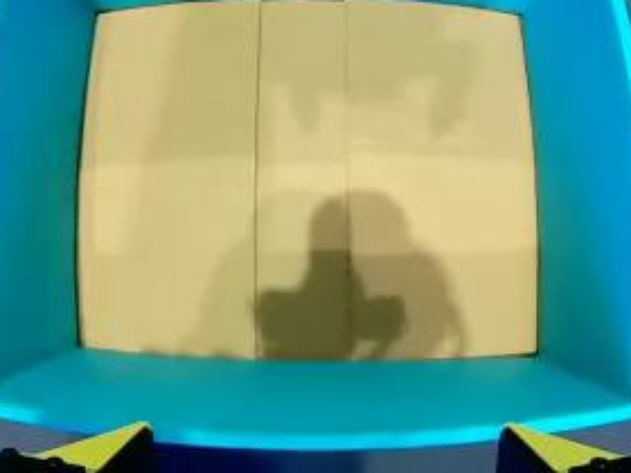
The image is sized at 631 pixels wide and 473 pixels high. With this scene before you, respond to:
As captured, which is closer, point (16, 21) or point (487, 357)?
point (16, 21)

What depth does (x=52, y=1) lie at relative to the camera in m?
0.278

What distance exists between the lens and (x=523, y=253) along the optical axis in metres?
0.333

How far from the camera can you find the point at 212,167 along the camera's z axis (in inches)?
13.48

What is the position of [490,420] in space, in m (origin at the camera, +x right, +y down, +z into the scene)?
(0.083, 0.088, 0.205)

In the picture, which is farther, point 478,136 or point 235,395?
point 478,136

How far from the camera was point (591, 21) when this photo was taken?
0.230m

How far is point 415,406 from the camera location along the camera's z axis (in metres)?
0.235

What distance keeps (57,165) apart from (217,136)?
0.407 feet

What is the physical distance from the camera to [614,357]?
223 millimetres

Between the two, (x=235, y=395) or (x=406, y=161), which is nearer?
(x=235, y=395)

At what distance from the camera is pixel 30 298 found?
0.906ft

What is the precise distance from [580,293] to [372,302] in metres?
0.144

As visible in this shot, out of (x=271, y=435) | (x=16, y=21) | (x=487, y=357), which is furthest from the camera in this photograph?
(x=487, y=357)

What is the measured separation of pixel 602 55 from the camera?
0.737 feet

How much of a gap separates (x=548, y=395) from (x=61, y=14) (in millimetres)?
415

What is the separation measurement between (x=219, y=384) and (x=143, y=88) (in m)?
0.231

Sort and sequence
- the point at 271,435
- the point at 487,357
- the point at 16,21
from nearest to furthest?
the point at 271,435 → the point at 16,21 → the point at 487,357

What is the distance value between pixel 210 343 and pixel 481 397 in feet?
0.638

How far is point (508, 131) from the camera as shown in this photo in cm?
33.7

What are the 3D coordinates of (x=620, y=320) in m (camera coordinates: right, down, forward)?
(0.167, 0.045, 0.220)

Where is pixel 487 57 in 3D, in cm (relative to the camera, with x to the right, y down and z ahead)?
(13.4, -14.2, 33.8)

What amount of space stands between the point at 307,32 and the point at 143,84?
0.441 feet
